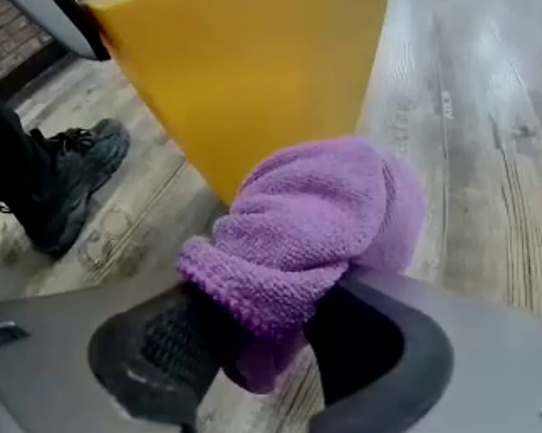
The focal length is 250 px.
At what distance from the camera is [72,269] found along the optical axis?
352 millimetres

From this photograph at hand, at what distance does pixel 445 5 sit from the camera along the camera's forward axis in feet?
1.916

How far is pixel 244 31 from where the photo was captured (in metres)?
0.101

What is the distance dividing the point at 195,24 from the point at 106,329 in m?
0.121

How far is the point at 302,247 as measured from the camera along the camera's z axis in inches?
3.12

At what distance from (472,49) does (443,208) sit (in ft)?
1.657

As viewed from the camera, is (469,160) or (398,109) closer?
(469,160)

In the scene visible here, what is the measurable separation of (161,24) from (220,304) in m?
0.116

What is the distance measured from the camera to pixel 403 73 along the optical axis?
1.442 feet

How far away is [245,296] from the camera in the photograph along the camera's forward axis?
0.244ft

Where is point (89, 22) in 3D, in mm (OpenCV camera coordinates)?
(-104, -99, 94)

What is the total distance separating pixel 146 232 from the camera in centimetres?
36.4

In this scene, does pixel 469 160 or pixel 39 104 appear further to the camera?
pixel 39 104

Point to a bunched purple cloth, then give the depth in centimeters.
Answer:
[309,225], 8.2 centimeters

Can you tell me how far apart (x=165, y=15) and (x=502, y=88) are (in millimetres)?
633

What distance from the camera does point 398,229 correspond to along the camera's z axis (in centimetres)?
10.0

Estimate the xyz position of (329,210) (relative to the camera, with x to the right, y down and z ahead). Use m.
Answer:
(0.020, -0.002, 0.086)

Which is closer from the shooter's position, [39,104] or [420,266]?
[420,266]
